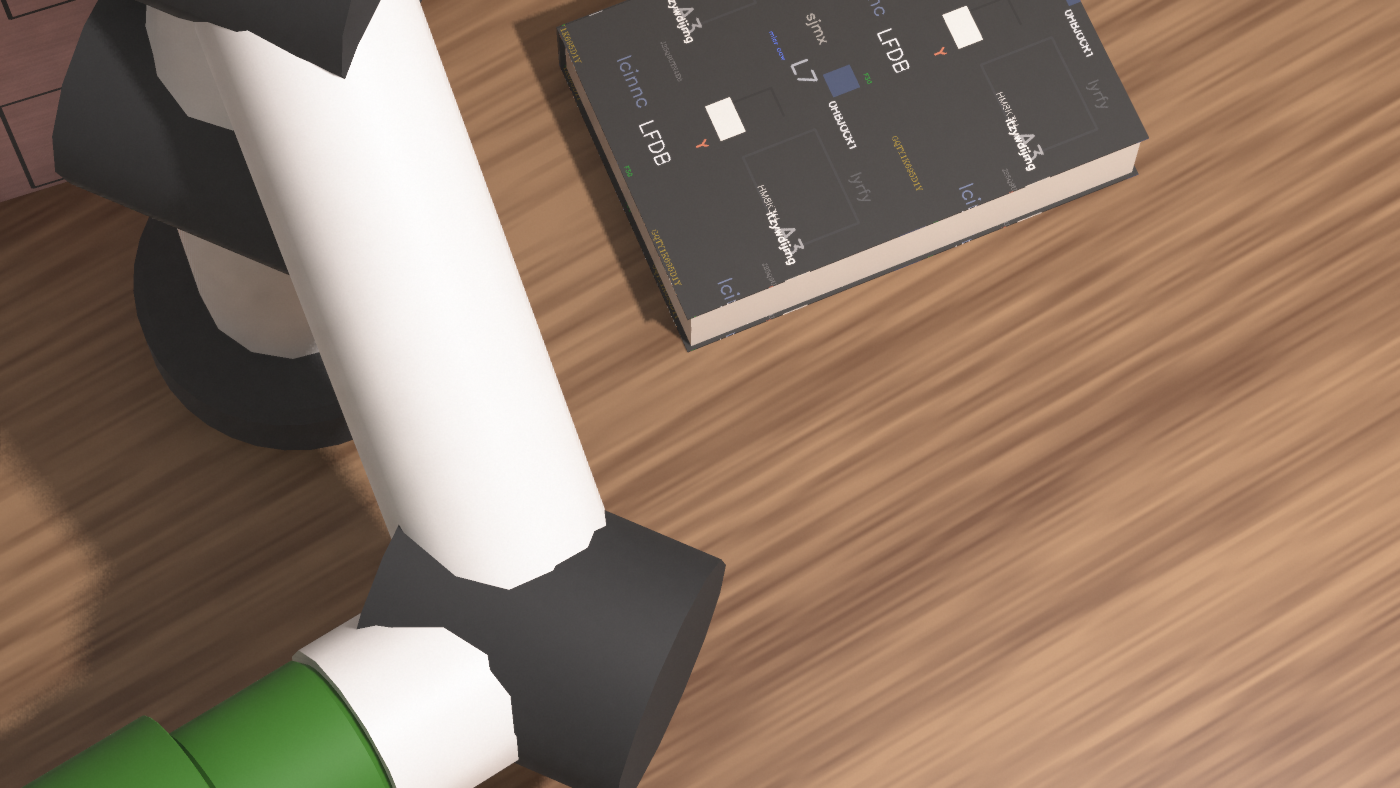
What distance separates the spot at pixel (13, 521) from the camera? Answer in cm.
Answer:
131
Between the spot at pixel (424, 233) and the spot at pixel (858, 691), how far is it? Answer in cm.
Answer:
27
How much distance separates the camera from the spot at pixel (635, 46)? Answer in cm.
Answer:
133
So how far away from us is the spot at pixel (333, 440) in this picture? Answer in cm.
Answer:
131
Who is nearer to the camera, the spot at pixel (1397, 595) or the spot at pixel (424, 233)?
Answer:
spot at pixel (424, 233)
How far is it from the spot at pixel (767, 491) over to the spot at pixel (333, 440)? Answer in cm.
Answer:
15
